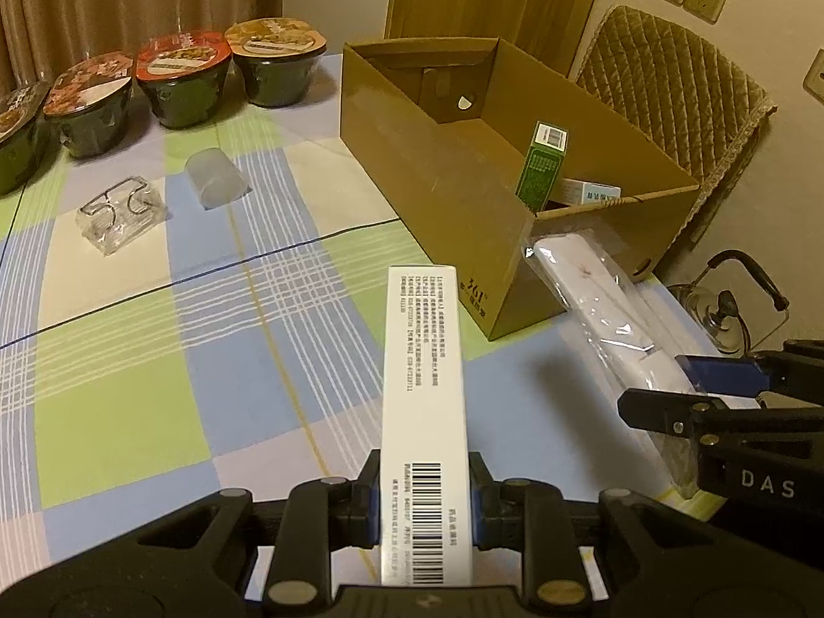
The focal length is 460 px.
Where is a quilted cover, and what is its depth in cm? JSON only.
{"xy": [647, 66], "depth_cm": 71.9}
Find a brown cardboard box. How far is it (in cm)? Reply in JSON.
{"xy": [445, 164], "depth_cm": 33.3}
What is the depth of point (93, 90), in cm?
39.4
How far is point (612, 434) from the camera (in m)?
0.344
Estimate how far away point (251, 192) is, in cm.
44.3
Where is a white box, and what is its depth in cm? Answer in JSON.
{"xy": [424, 481], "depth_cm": 12.1}
